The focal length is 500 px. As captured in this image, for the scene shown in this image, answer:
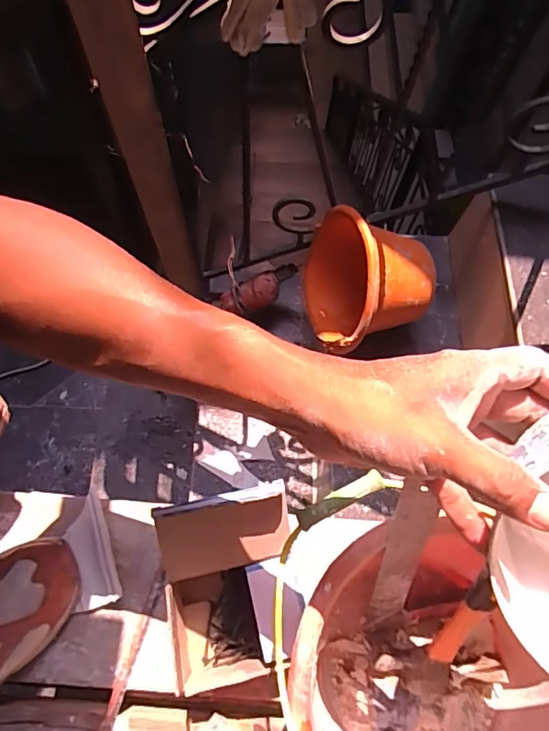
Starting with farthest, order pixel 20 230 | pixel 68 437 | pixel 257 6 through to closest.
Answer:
pixel 68 437, pixel 257 6, pixel 20 230

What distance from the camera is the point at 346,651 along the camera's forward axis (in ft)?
1.850

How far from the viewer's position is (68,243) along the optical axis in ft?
0.944

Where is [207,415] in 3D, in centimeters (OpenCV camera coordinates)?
(-15.4, 10.9, 113.9)

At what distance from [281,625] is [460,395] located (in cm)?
33.7

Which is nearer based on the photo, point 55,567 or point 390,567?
point 390,567

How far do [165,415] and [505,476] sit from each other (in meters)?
1.177

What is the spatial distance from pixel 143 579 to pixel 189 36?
66.2 centimetres

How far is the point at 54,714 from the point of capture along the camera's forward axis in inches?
21.20

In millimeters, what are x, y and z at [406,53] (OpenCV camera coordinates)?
(170, -401, 603)

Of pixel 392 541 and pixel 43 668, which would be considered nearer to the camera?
pixel 392 541

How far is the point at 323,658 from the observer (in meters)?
0.566

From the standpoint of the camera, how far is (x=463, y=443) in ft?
0.820

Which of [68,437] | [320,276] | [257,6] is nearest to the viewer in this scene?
[257,6]

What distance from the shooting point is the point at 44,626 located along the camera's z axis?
20.40 inches

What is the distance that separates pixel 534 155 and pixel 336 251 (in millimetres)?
339

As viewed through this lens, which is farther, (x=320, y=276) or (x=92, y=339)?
(x=320, y=276)

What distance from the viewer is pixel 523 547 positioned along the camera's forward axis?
33.3 centimetres

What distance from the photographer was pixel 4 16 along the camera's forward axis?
22.16 inches

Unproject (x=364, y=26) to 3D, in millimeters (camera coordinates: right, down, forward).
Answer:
(114, -427, 585)

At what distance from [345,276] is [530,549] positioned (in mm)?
568

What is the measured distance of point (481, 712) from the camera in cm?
56.3

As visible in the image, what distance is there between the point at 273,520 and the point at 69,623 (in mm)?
262
